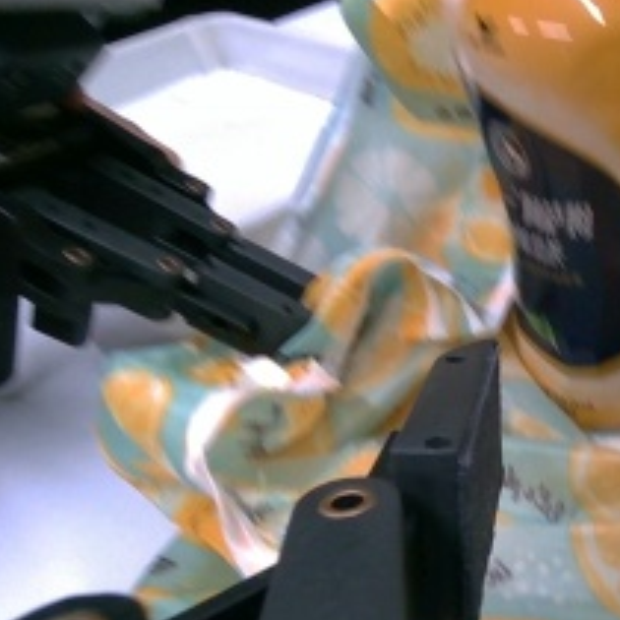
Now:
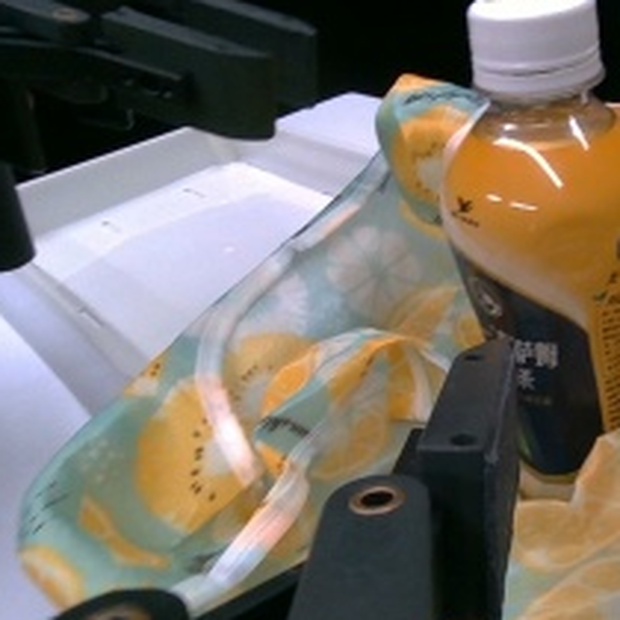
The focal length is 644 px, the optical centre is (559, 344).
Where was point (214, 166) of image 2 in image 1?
[198, 75]
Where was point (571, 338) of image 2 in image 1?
[608, 197]
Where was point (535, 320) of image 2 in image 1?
[567, 174]
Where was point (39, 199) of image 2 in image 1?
hidden
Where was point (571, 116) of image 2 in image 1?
out of view
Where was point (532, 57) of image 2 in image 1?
out of view
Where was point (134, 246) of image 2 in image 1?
hidden
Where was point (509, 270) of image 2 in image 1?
[537, 109]
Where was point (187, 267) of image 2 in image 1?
hidden
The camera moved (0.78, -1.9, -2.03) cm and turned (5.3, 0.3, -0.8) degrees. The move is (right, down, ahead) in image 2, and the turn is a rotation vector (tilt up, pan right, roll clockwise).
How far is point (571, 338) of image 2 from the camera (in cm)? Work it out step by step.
Same point in image 1: (608, 197)
Lens distortion: small
Without the rotation = (608, 197) rotated by (-5.3, -0.3, 0.8) degrees = (605, 259)
Shift in y = 259 - 338 = -79 px
Pixels from centre = 259 - 344 = -85 px
Depth = (focal length × move down - pixels from centre × move ahead) / shift = (644 × (-1.9) - (-85) × (-2.03)) / (-79) = (-1223.6 - 172.55) / (-79) = -1396.15 / (-79) = 17.7 cm
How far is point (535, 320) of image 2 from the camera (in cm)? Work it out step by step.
Same point in image 1: (567, 174)
Lens distortion: small
Without the rotation = (567, 174) rotated by (-5.3, -0.3, 0.8) degrees = (565, 236)
Shift in y = 236 - 320 = -84 px
Pixels from centre = 236 - 344 = -108 px
Depth = (focal length × move down - pixels from centre × move ahead) / shift = (644 × (-1.9) - (-108) × (-2.03)) / (-84) = (-1223.6 - 219.24) / (-84) = -1442.84 / (-84) = 17.2 cm
